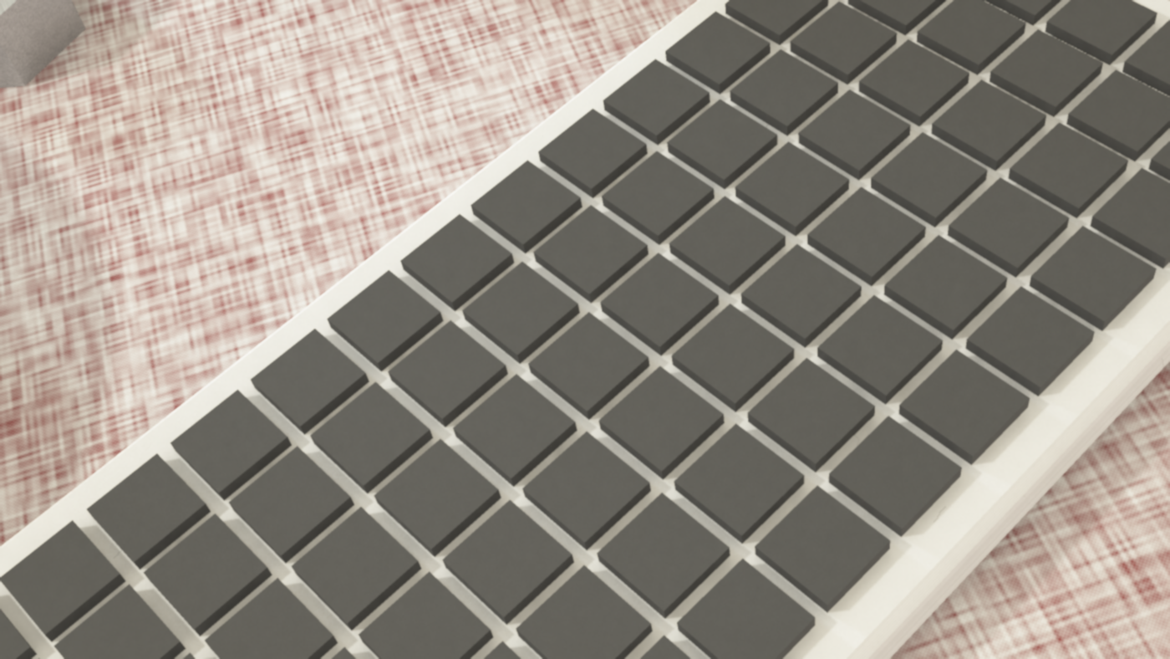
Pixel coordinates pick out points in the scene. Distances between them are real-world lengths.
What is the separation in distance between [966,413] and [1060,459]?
0.060ft

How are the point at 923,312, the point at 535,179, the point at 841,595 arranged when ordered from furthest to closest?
the point at 535,179 > the point at 923,312 > the point at 841,595

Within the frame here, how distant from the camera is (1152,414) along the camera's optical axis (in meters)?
0.284

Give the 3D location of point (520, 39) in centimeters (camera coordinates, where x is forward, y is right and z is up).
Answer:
(36.4, -1.5, 6.9)

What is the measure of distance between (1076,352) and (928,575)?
5.2cm

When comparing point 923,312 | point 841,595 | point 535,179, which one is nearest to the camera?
point 841,595

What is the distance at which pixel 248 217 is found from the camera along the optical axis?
1.118 feet

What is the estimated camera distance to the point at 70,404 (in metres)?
0.316

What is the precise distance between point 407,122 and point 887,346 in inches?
5.15

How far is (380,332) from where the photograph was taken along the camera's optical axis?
29.5 centimetres

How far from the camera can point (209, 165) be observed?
35.2cm

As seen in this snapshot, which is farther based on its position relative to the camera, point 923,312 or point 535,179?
point 535,179

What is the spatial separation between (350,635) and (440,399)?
47mm

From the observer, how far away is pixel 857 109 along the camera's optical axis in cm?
31.5

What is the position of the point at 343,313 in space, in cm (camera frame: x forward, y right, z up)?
(29.9, -4.7, 0.3)

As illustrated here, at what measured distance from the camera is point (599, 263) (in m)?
0.299

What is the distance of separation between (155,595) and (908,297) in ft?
0.482

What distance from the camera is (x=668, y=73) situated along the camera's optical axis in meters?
0.327

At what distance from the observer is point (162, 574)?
0.269 metres

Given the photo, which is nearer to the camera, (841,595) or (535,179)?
(841,595)

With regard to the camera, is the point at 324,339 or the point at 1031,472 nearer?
the point at 1031,472

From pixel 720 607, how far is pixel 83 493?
0.121 meters

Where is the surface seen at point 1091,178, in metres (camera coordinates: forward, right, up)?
(0.296, 0.098, 0.029)
